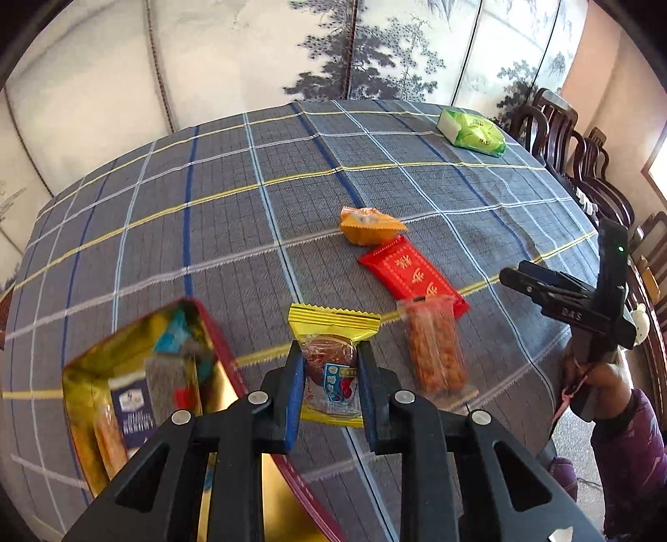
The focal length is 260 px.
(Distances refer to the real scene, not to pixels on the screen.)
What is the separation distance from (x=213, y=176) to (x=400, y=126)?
0.369 meters

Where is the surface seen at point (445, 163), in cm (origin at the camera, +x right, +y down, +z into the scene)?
(19.5, -20.8, 37.7)

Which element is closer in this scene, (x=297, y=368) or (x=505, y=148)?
(x=297, y=368)

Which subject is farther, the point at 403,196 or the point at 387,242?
the point at 403,196

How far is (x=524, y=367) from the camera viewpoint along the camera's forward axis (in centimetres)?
20.8

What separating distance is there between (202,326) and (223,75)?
24.58 inches

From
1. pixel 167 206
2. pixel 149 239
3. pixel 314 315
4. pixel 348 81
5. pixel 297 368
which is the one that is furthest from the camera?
pixel 348 81

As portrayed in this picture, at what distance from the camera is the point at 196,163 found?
33.7 cm

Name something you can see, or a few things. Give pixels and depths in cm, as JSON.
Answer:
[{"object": "yellow snack packet", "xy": [331, 363], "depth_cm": 10.9}, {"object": "open toffee tin", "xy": [209, 329], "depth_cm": 16.3}]

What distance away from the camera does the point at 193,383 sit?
16.2 cm

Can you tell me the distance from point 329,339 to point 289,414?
4.7 cm

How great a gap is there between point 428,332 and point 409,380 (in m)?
0.045

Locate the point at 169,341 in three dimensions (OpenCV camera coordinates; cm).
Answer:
(-13.0, 4.6, 17.2)

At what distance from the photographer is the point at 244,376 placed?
0.195 metres

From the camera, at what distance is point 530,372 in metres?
0.205

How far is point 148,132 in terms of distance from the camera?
46.5 centimetres

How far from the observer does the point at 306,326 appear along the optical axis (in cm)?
11.8

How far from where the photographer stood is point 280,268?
24.9 cm
